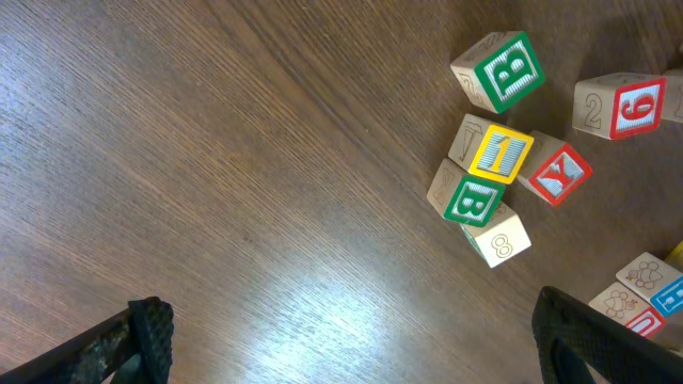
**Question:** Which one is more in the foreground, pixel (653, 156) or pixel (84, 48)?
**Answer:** pixel (84, 48)

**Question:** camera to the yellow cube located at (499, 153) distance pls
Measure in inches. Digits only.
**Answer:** 7.6

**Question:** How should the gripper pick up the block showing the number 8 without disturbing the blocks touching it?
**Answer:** Grip opposite free sides gently, lift slowly

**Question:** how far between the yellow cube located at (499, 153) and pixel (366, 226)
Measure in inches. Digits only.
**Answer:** 3.8

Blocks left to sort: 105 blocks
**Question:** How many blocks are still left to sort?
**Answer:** There are 105 blocks left to sort.

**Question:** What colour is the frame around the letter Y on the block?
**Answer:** Red

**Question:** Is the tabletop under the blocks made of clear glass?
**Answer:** No, it looks like brown wood

